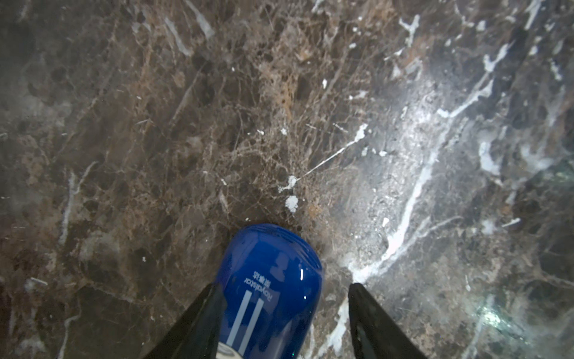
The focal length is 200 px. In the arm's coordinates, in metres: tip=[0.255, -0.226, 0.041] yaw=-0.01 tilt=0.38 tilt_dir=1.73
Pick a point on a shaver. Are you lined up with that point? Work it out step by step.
Shaver: pixel (268, 260)
Where the gripper would land: (285, 291)
Gap right in the image: about -0.008 m
Gap up in the image: about 0.012 m
Image right, in the arm's axes = (cos(yaw), sin(yaw)) = (cos(-0.01), sin(-0.01)) = (1.000, -0.010)
Image up, in the arm's axes = (-sin(yaw), cos(yaw)) = (0.010, 1.000)
Move = gap right * image right + gap up * image up = -0.008 * (1.000, -0.010) + 0.012 * (0.010, 1.000) = (-0.008, 0.012) m
New position = tip + move = (0.255, -0.226) + (-0.008, 0.012) = (0.247, -0.214) m
Length of the move = sqrt((-0.008)^2 + 0.012^2) = 0.014 m
Lined up (within 0.02 m)? 0.014 < 0.02, so yes
